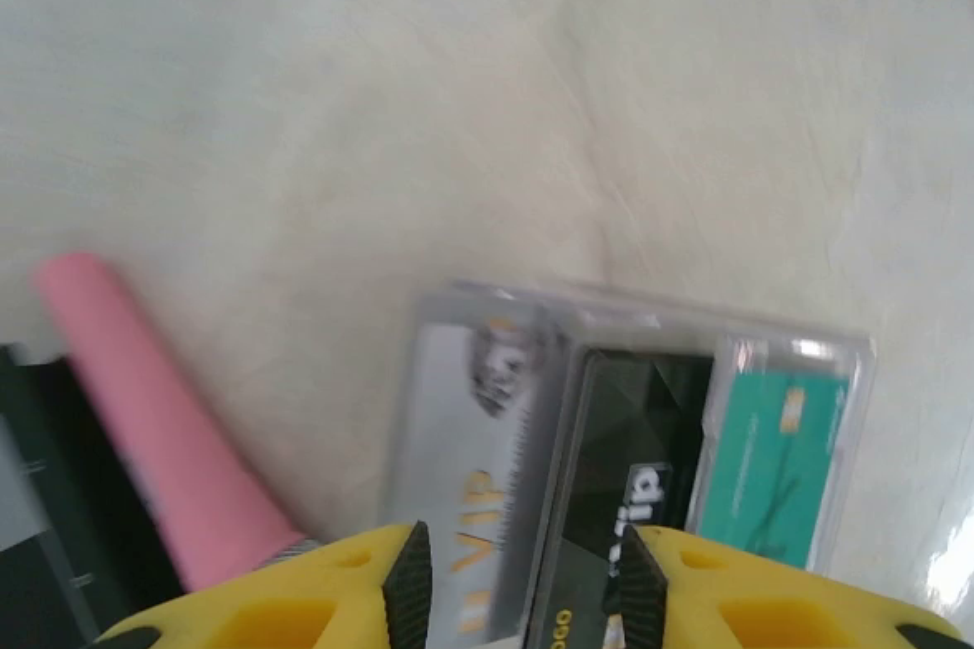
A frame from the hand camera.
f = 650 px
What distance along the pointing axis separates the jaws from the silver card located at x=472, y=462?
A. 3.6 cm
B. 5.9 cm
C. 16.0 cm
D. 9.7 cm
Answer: B
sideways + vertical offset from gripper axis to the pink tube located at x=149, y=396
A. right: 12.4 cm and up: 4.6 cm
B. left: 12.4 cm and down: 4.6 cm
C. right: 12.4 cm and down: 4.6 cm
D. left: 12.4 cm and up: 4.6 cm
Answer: B
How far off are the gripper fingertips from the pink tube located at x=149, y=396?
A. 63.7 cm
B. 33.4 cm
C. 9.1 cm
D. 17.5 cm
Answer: D
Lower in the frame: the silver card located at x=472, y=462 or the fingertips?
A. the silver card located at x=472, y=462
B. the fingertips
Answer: B
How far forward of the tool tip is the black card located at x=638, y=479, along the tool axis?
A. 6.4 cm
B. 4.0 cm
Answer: A
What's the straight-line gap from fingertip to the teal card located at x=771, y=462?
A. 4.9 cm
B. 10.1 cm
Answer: B
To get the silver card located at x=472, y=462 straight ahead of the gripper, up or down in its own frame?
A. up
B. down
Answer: B
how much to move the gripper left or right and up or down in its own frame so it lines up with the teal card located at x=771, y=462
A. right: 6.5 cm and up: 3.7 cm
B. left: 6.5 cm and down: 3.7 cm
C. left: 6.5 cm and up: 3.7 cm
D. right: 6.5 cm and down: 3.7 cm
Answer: D
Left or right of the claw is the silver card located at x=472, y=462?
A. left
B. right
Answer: A
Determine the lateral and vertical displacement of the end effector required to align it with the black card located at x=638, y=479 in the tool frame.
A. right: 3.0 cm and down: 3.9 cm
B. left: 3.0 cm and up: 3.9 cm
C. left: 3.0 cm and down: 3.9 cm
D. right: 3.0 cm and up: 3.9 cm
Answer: A
